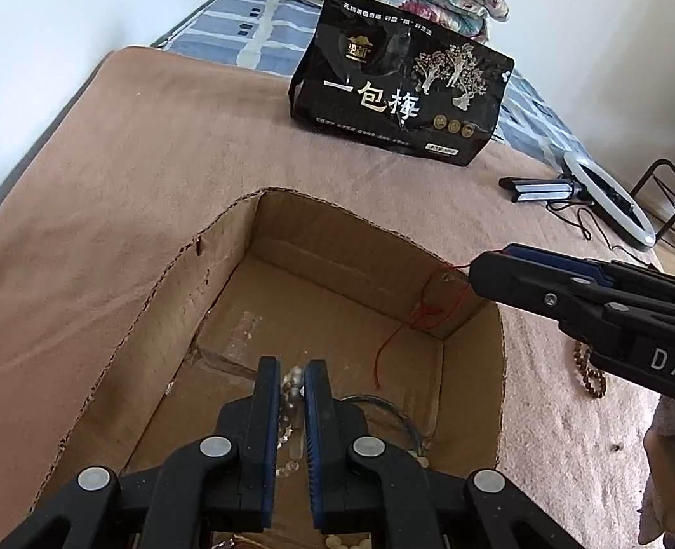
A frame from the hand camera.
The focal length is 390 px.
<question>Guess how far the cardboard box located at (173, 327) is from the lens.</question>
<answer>about 181 mm</answer>
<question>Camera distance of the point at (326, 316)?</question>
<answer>about 251 mm</answer>
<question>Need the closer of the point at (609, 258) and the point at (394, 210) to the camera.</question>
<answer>the point at (394, 210)</answer>
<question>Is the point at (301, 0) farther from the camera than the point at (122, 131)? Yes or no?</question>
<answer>yes</answer>
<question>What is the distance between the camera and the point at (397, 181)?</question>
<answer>about 390 mm</answer>
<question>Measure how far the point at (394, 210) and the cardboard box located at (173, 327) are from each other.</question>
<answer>about 237 mm</answer>
